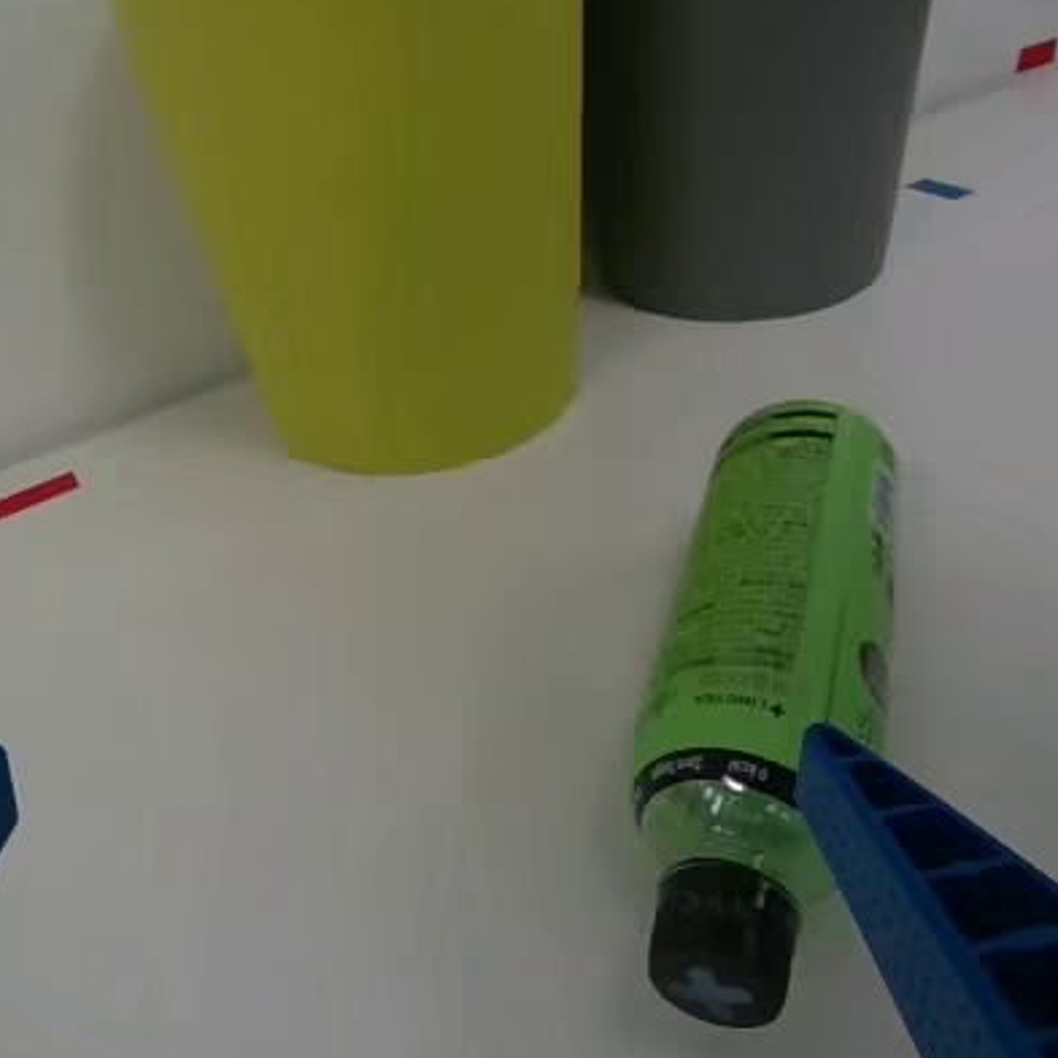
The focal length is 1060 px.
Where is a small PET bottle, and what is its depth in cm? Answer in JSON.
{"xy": [773, 662], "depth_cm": 26.6}
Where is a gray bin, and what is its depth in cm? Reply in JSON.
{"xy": [767, 47], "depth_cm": 46.8}
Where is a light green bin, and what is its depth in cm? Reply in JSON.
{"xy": [387, 168], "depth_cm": 39.4}
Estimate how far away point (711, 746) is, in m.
0.254
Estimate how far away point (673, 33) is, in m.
0.475
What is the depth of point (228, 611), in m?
0.422
